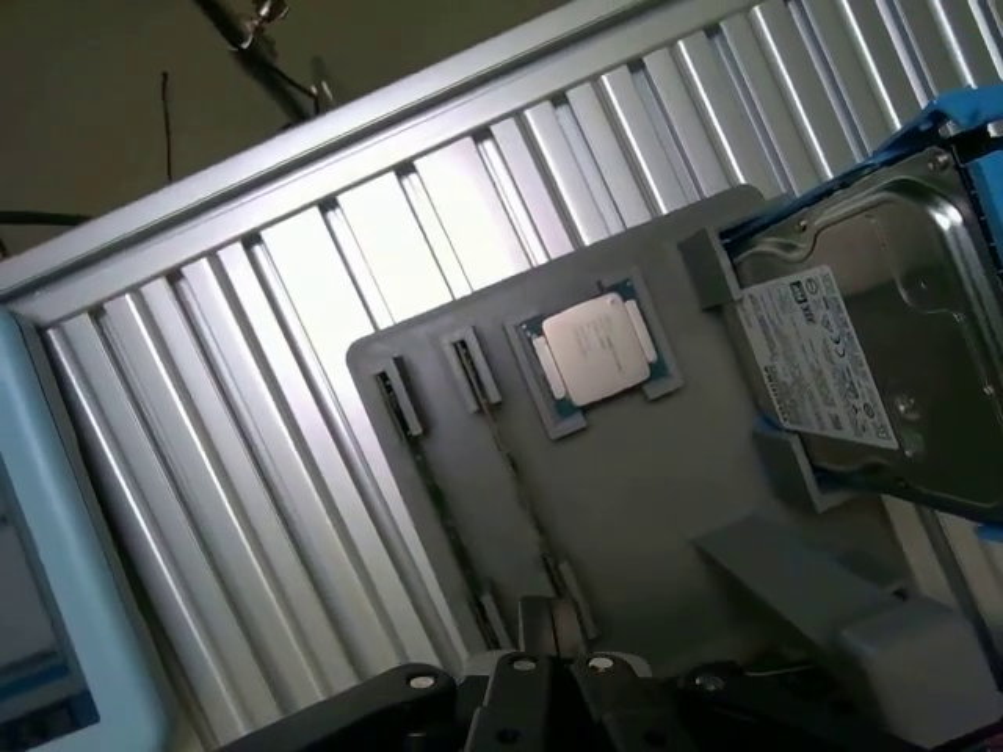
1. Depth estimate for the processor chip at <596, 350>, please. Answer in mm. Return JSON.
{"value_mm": 271}
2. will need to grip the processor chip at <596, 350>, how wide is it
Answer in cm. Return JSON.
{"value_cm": 3.7}
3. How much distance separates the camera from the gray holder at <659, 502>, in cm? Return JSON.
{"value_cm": 28.6}
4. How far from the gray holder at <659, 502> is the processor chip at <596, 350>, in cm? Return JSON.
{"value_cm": 7.8}
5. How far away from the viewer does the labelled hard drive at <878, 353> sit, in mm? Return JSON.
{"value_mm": 180}
